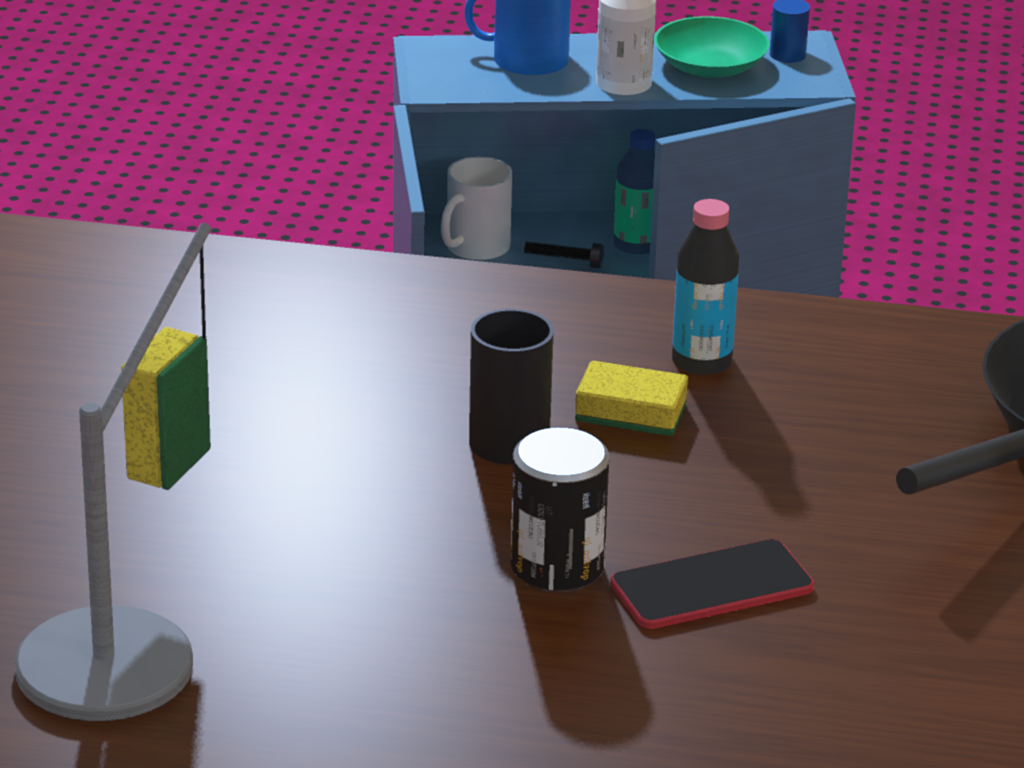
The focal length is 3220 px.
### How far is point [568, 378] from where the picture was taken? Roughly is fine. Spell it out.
two hundred seventy-eight centimetres

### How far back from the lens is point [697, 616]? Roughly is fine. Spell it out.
two hundred forty-eight centimetres

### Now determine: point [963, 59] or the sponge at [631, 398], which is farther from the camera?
point [963, 59]

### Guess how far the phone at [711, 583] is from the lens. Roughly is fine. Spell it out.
two hundred fifty-one centimetres

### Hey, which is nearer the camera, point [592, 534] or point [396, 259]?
point [592, 534]

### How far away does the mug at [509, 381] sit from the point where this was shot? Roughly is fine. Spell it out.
two hundred sixty-two centimetres

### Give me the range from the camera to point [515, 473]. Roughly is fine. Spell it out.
two hundred forty-eight centimetres

